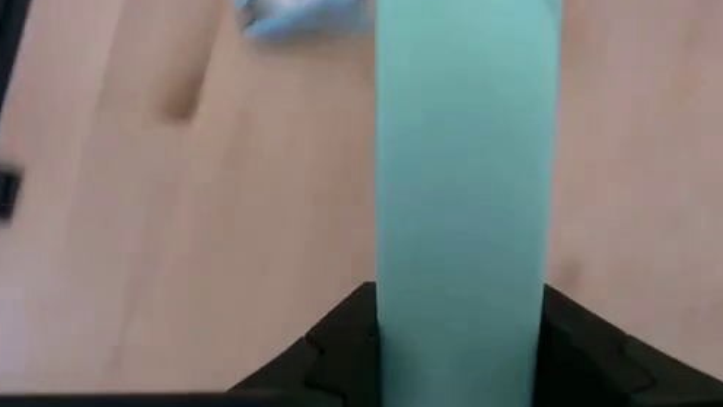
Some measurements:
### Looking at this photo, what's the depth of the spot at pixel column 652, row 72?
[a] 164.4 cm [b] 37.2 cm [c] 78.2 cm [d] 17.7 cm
d

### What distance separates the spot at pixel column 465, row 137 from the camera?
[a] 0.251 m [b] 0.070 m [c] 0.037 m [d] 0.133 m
b

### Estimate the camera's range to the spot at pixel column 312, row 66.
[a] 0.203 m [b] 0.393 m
a

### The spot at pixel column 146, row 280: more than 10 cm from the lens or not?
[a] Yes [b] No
a

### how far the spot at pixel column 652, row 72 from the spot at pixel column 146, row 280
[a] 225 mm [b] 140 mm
a

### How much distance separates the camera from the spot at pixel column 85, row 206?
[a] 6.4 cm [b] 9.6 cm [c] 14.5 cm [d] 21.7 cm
d

